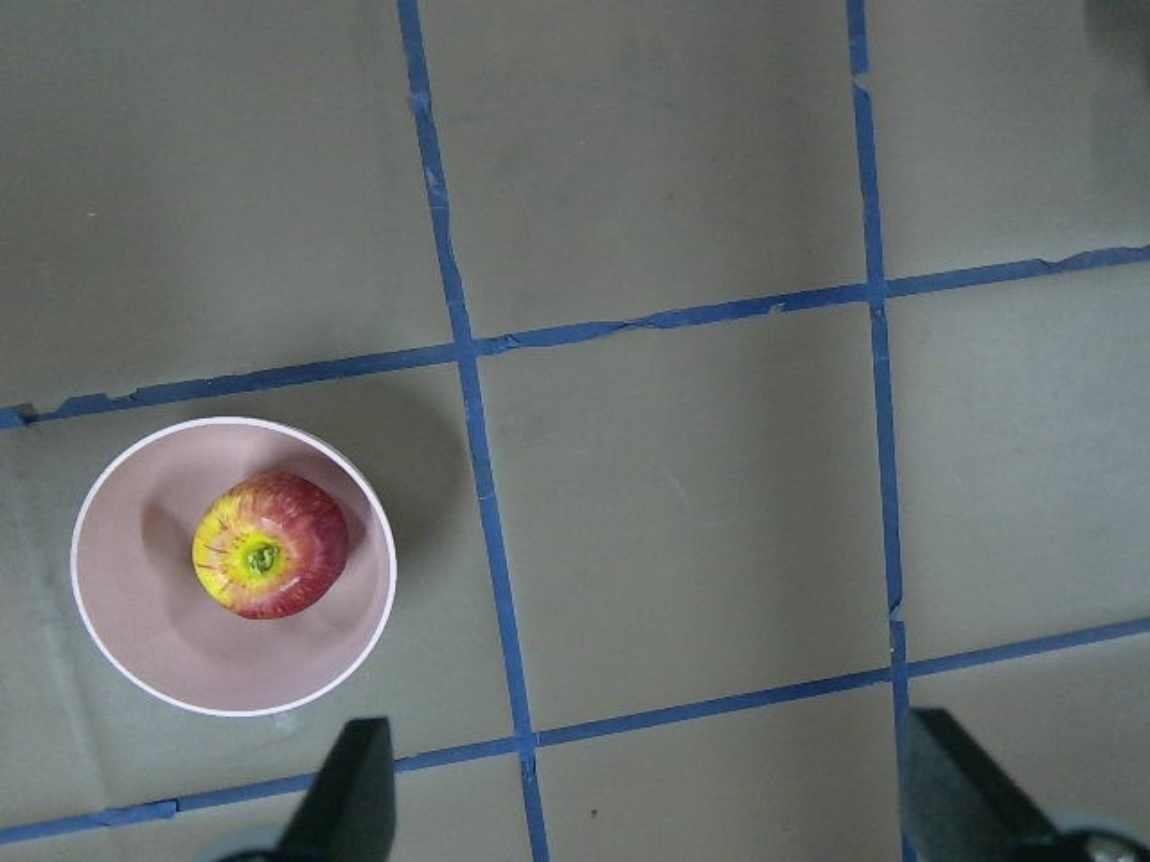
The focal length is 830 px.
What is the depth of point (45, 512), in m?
0.446
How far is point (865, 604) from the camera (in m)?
0.508
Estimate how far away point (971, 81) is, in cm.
45.8
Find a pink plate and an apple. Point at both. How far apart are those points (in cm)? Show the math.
Pink plate: pixel (205, 659), depth ≈ 43.0 cm
Apple: pixel (270, 546), depth ≈ 40.3 cm
Difference in the image plane ≈ 7.6 cm
Depth difference = 43.0 − 40.3 = 2.7 cm
Distance = √(difference in the image plane² + depth difference²) = √(7.6² + 2.7²) = 8.1 cm
